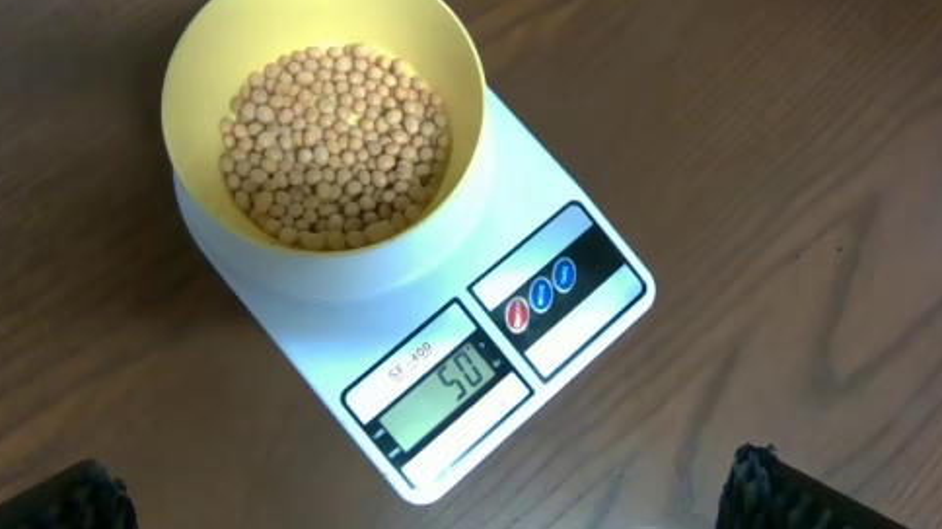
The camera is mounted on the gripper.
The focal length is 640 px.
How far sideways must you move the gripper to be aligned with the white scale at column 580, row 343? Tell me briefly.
7.0 cm to the right or so.
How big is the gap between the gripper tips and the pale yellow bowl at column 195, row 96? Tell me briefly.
approx 20.3 cm
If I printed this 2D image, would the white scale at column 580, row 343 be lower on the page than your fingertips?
No.
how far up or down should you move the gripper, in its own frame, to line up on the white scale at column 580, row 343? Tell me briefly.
Go 8.3 cm down.
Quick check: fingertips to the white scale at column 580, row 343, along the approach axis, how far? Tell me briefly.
17.4 cm more.
